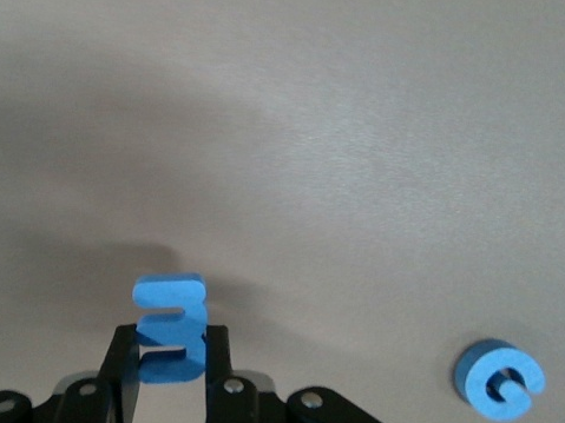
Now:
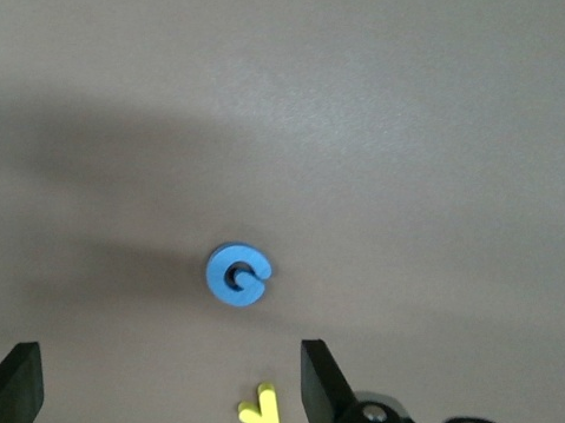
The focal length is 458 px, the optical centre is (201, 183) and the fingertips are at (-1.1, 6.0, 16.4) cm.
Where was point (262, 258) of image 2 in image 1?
[534, 366]
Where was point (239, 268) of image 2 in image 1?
[503, 376]
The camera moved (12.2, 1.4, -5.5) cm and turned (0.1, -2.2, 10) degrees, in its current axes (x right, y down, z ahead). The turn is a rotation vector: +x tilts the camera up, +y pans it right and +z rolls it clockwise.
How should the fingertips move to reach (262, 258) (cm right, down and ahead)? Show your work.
Same point in image 1: (534, 366)
Lens distortion: small
With the camera's turn undone = (534, 366) rotated by (-0.1, 2.2, -10) degrees = (590, 308)
Disparity in x = 590 - 262 = 328 px
Pixels from centre = 590 - 201 = 389 px
Depth = (focal length * move right - pixels from centre * move ahead) / disparity = (458 * 12.2 - 389 * (-5.5)) / 328 = (5587.6 - (-2139.5)) / 328 = 7727.1 / 328 = 23.6 cm
Right of the camera = (x - centre x) * depth / focal length = (262 - 201) * 23.6 / 458 = 3.1 cm
Down from the camera = (y - centre y) * depth / focal length = (258 - 183) * 23.6 / 458 = 3.9 cm
Offset = (right, down, depth) - fingertips = (3.1, 3.9, 23.6) - (-1.1, 6.0, 16.4) = (4.2, -2.1, 7.2) cm
Between the fingers? no
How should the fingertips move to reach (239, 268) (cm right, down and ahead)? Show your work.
Same point in image 1: (503, 376)
Lens distortion: small
With the camera's turn undone = (503, 376) rotated by (-0.1, 2.2, -10) degrees = (559, 324)
Disparity in x = 559 - 239 = 320 px
Pixels from centre = 559 - 201 = 358 px
Depth = (focal length * move right - pixels from centre * move ahead) / disparity = (458 * 12.2 - 358 * (-5.5)) / 320 = (5587.6 - (-1969)) / 320 = 7556.6 / 320 = 23.6 cm
Right of the camera = (x - centre x) * depth / focal length = (239 - 201) * 23.6 / 458 = 2.0 cm
Down from the camera = (y - centre y) * depth / focal length = (268 - 183) * 23.6 / 458 = 4.4 cm
Offset = (right, down, depth) - fingertips = (2.0, 4.4, 23.6) - (-1.1, 6.0, 16.4) = (3.1, -1.6, 7.2) cm
Between the fingers? no
